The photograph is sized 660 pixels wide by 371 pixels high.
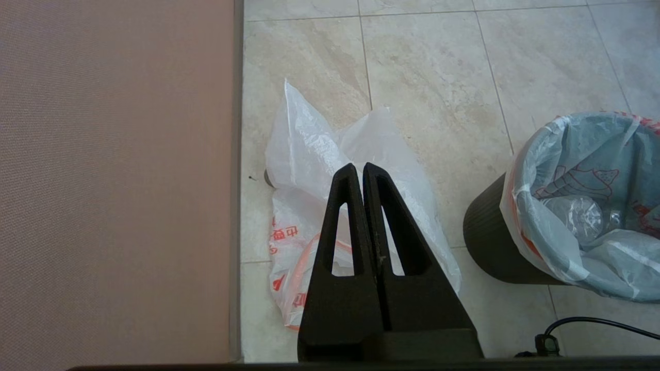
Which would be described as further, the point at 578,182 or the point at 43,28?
the point at 578,182

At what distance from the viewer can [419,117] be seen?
78.3cm

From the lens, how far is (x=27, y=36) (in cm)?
22.1

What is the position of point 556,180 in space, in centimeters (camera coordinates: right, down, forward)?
(34.5, -1.3, 50.5)

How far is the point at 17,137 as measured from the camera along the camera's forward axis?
21.0cm

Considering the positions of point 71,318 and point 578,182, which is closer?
point 71,318

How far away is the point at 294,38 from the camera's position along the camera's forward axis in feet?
2.809

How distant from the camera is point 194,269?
1.460 ft

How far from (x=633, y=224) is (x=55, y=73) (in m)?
0.682

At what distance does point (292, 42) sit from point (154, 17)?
510 mm

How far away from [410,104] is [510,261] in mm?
419

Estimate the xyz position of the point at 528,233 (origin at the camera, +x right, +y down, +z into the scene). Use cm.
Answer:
(23.7, 5.3, 39.4)

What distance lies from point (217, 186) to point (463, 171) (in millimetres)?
515

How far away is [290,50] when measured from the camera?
844mm

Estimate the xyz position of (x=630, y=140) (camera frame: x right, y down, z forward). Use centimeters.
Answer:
(40.6, -6.4, 44.6)

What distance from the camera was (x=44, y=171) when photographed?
0.738 feet

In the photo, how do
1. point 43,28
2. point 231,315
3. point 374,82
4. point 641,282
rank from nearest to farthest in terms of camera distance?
point 43,28 → point 641,282 → point 231,315 → point 374,82

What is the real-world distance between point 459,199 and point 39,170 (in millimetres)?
683

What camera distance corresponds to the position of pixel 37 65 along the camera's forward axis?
8.90 inches

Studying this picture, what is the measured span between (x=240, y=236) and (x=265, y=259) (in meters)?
0.070

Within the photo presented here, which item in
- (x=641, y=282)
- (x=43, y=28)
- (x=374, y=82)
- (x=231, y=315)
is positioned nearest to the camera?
(x=43, y=28)

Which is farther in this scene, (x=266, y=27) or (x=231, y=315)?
(x=266, y=27)

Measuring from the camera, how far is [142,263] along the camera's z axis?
331 millimetres
